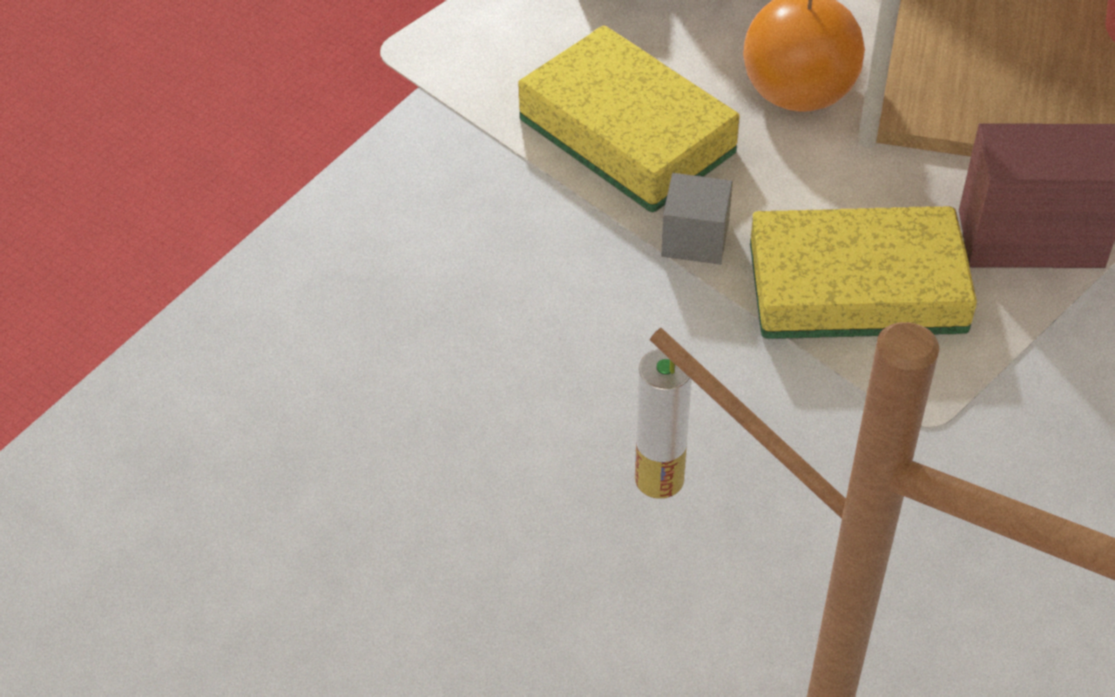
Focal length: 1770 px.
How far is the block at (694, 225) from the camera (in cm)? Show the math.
True size ≈ 4.6 cm
Edges: (690, 259), (701, 176)
Size in the image = √((701 − 690)² + (259 − 176)²) = 84 px
Depth = focal length × true size ÷ size in the image = 1770 × 4.6 ÷ 84 = 96.9 cm
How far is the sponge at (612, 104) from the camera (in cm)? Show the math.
True size ≈ 11.7 cm
Edges: (550, 60), (708, 172)
Size in the image = √((708 − 550)² + (172 − 60)²) = 194 px
Depth = focal length × true size ÷ size in the image = 1770 × 11.7 ÷ 194 = 106.7 cm
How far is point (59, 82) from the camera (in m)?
2.393
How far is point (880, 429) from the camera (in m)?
0.515
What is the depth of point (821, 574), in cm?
85.2
